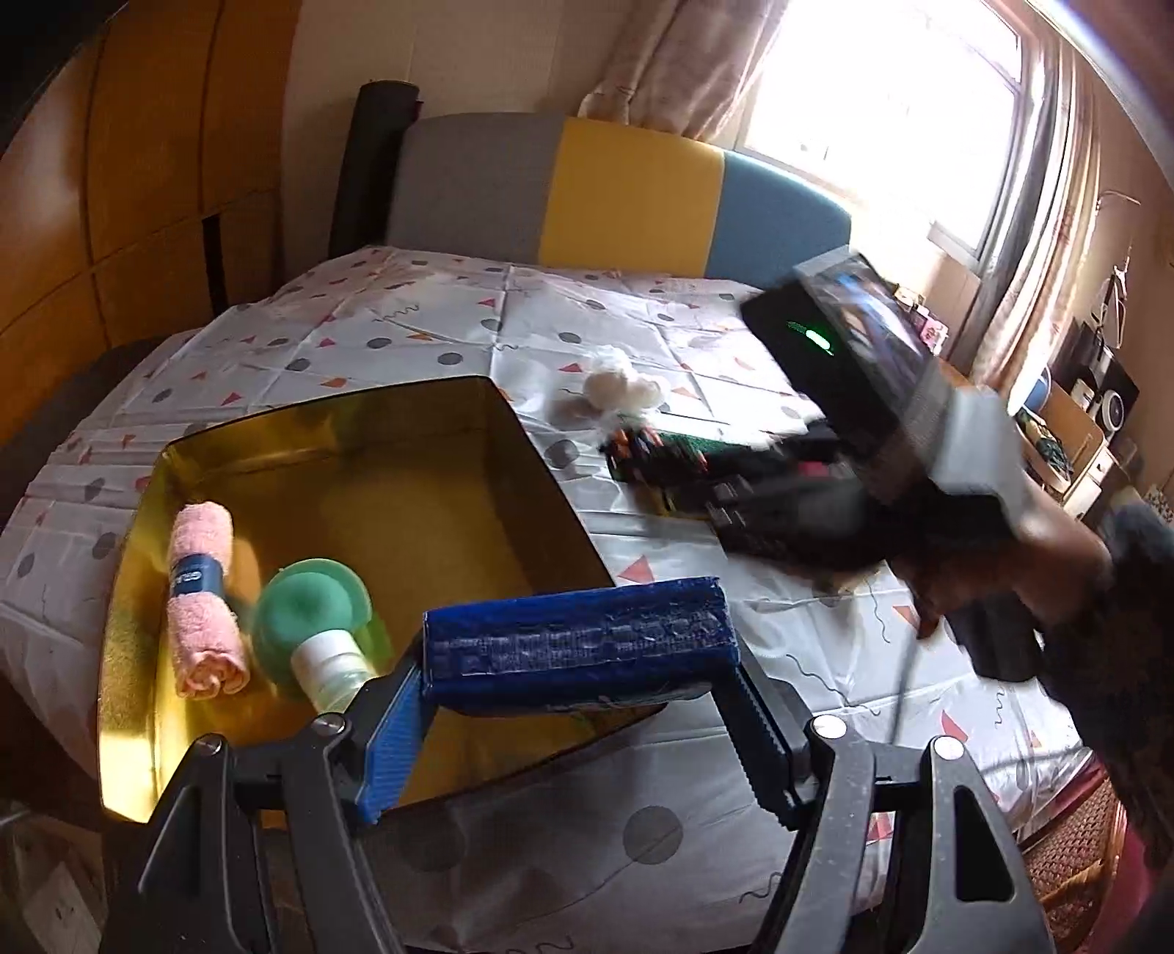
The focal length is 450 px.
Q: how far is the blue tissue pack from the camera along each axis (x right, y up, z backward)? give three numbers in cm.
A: (0.8, -3.0, -9.7)
